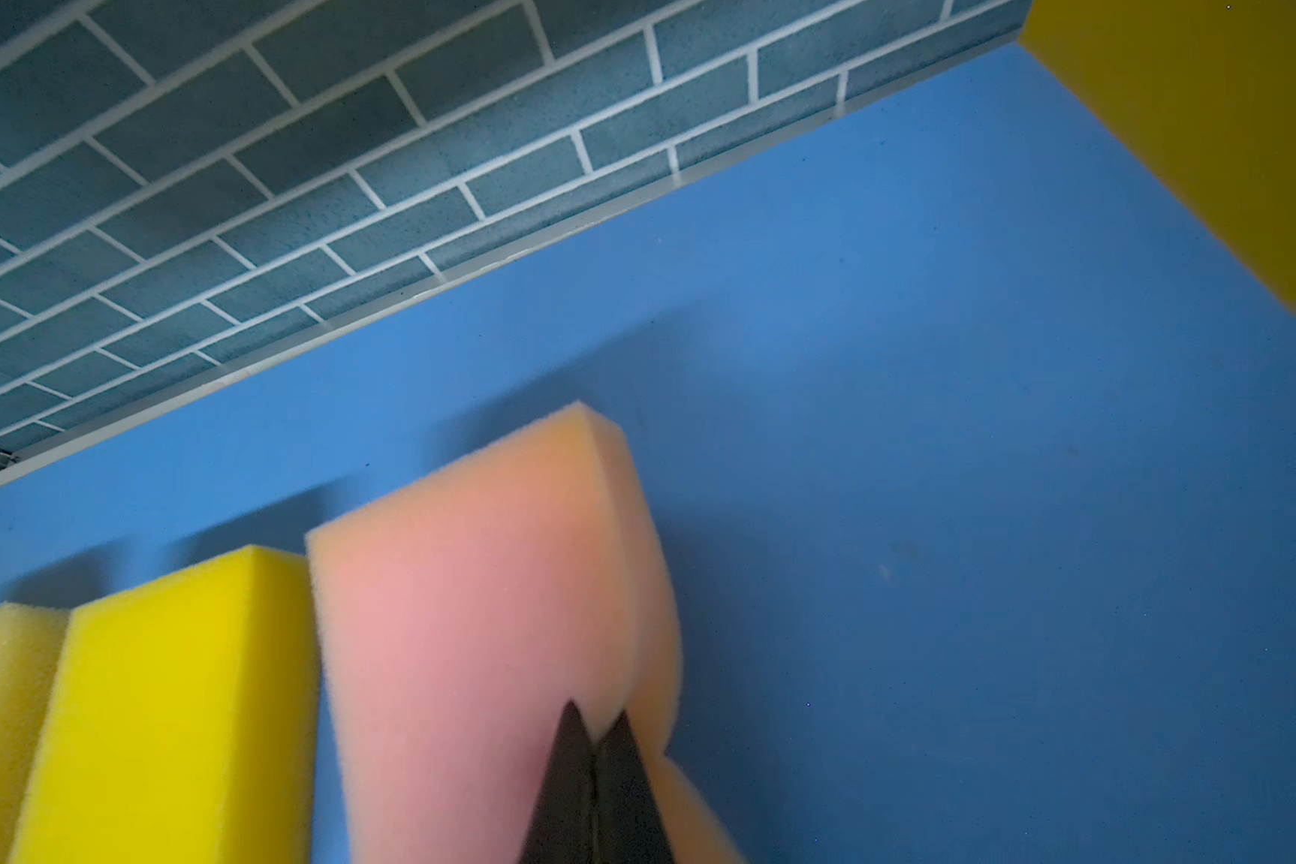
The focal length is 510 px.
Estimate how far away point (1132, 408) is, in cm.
10.9
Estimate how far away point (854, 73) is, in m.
0.355
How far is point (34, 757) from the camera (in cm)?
15.6
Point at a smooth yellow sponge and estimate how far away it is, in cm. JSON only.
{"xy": [172, 775], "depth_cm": 12.2}
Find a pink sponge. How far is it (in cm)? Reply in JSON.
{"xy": [497, 599], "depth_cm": 10.3}
